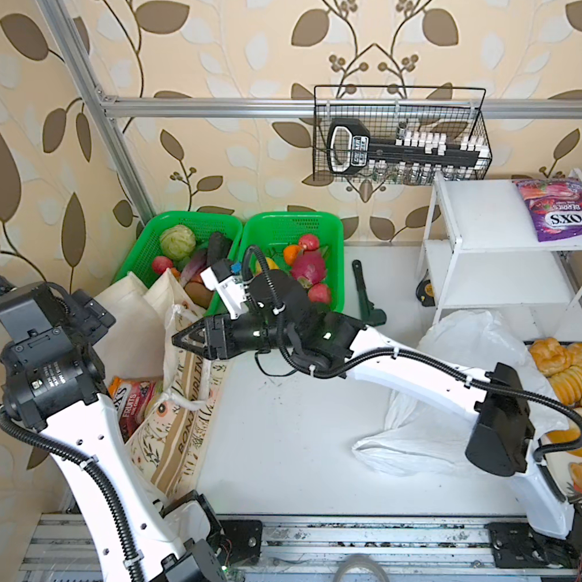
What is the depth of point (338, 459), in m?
0.85
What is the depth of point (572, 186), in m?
0.83
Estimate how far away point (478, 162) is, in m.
0.85
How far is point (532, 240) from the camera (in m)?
0.78
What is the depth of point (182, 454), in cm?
75.3
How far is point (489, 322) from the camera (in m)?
0.94
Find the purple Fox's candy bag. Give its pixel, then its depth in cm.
(560, 208), 78.8 cm
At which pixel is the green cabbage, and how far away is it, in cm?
(177, 241), 111.9 cm
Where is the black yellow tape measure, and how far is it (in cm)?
(423, 296), 107.3 cm
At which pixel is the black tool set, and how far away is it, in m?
(350, 147), 0.849 m
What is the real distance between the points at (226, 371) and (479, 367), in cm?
62.5
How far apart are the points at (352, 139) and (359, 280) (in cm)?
40.7
